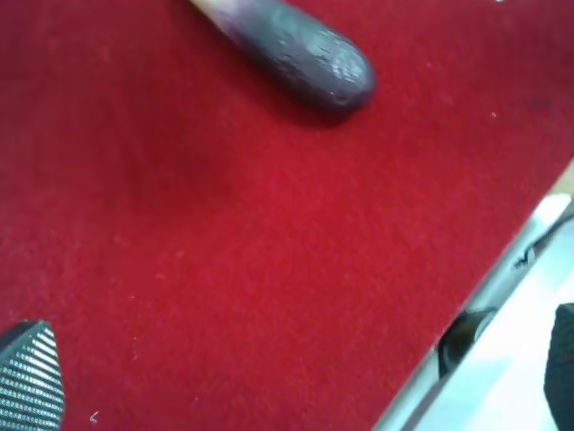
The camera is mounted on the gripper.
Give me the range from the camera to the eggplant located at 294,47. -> 35.9 centimetres.
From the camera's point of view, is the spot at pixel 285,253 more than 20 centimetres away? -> Yes.
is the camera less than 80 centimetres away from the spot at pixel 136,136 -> Yes.
